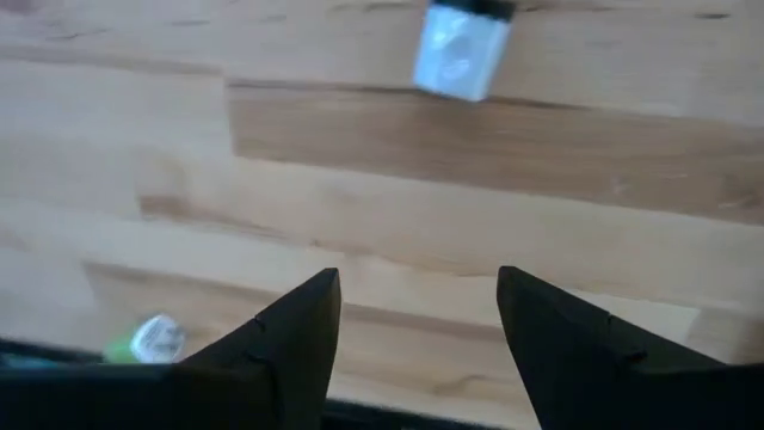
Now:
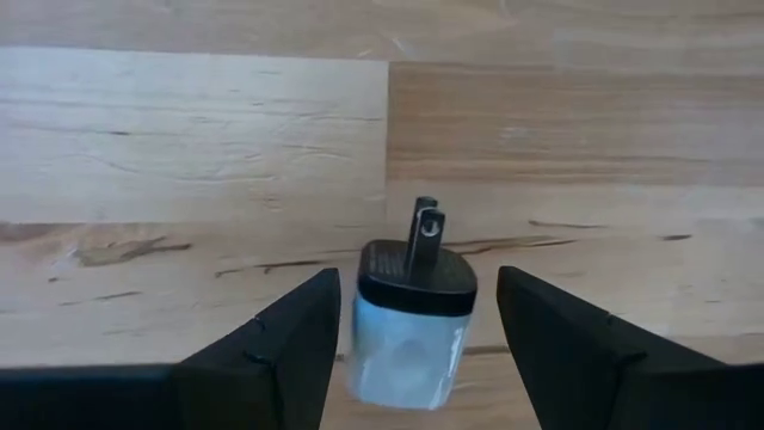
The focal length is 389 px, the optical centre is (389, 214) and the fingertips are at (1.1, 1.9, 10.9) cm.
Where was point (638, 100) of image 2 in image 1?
out of view
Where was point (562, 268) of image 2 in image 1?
[598, 34]
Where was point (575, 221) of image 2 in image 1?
out of view
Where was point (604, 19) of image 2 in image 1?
out of view
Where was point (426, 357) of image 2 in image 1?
[471, 53]
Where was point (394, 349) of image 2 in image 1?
[447, 43]
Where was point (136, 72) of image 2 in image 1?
out of view
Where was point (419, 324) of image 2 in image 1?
[468, 22]
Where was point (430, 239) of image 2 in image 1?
out of view
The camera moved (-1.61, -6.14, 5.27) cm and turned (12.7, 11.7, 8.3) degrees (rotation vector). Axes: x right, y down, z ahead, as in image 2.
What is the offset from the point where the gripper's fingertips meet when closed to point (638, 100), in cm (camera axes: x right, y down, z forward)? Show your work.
Same point in image 1: out of view, so can't triangulate
Depth by eye ≈ 11.3 cm
Right of the camera = (x - centre x) · depth / focal length = (638 - 389) · 11.3 / 389 = 7.2 cm
Down from the camera = (y - centre y) · depth / focal length = (100 - 214) · 11.3 / 389 = -3.3 cm
Offset = (right, down, depth) - fingertips = (7.2, -3.3, 11.3) - (1.1, 1.9, 10.9) = (6.1, -5.2, 0.4) cm
Is that point where the fingertips would close? no
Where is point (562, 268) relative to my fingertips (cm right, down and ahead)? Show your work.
Same point in image 1: (598, 34)
Lens distortion: small
Corrected for the turn = (598, 34) rotated by (-12.7, -11.7, -8.3) degrees = (476, 121)
Shift in y = 121 - 268 = -147 px
Pixels from centre = 121 - 214 = -93 px
Depth = (focal length · move down - pixels from centre · move ahead) / shift = (389 · (-6.14) - (-93) · 5.27) / (-147) = (-2388.46 - (-490.11)) / (-147) = -1898.35 / (-147) = 12.9 cm
Right of the camera = (x - centre x) · depth / focal length = (562 - 389) · 12.9 / 389 = 5.7 cm
Down from the camera = (y - centre y) · depth / focal length = (268 - 214) · 12.9 / 389 = 1.8 cm
Offset = (right, down, depth) - fingertips = (5.7, 1.8, 12.9) - (1.1, 1.9, 10.9) = (4.6, -0.1, 2.0) cm
Is that point where the fingertips would close? no
